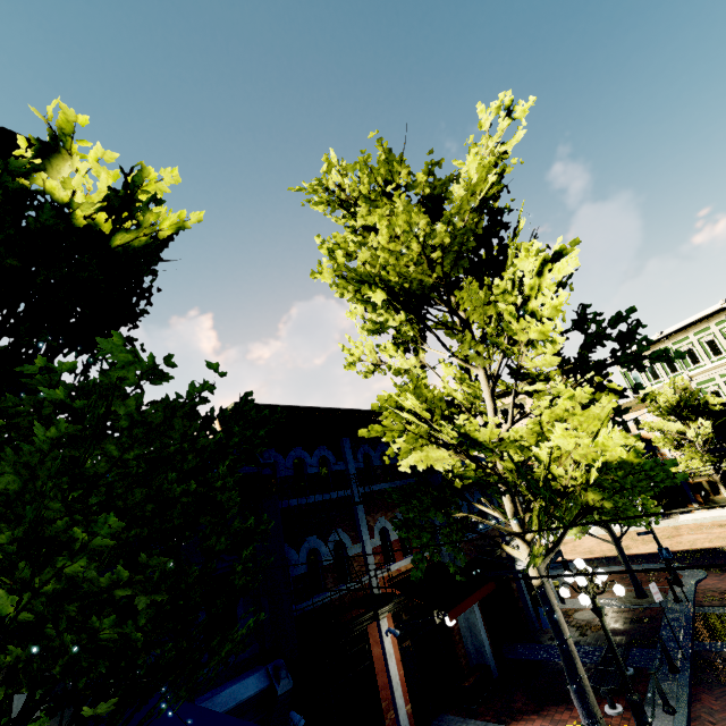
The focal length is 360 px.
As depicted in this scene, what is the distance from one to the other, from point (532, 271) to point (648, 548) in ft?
82.8

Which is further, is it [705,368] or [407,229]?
[705,368]

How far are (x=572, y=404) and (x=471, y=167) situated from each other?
318 inches

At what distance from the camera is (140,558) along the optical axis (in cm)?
209

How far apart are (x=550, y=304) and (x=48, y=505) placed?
318 inches

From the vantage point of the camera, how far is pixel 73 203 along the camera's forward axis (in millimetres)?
2115

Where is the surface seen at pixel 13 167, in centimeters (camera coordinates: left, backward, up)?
(194, -201, 109)

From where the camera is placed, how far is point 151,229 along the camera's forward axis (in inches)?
106

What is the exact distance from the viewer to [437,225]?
9.38 meters

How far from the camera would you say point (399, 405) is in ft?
29.3

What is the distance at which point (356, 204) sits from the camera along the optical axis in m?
10.8

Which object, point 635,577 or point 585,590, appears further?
point 635,577

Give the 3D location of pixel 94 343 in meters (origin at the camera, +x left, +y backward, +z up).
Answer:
(3.34, -4.52, 0.25)

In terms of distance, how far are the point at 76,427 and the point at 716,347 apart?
39.9 metres

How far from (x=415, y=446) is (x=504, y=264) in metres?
5.59

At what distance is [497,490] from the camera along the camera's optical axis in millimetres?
8508

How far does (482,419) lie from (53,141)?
11.7m

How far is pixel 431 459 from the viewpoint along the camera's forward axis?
380 inches

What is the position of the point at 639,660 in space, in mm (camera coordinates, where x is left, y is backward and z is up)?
(-8477, -11141, -9139)

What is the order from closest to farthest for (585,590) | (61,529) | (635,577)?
(61,529), (585,590), (635,577)

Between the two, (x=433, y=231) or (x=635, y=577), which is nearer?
(x=433, y=231)

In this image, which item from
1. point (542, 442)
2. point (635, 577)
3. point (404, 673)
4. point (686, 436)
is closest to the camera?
point (542, 442)

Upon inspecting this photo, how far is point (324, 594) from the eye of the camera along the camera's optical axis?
9.61 meters
